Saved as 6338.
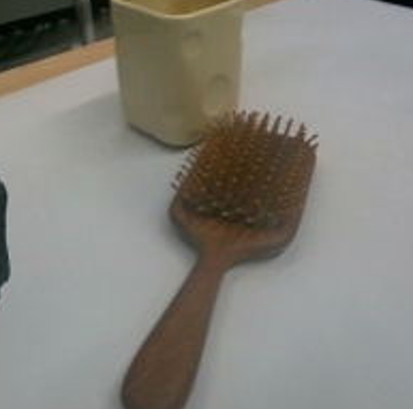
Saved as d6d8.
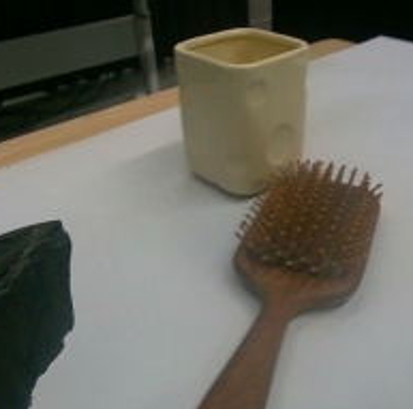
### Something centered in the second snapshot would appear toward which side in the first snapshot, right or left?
left

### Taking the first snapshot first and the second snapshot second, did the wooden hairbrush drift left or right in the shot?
right

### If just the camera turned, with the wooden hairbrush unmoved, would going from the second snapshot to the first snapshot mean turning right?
yes

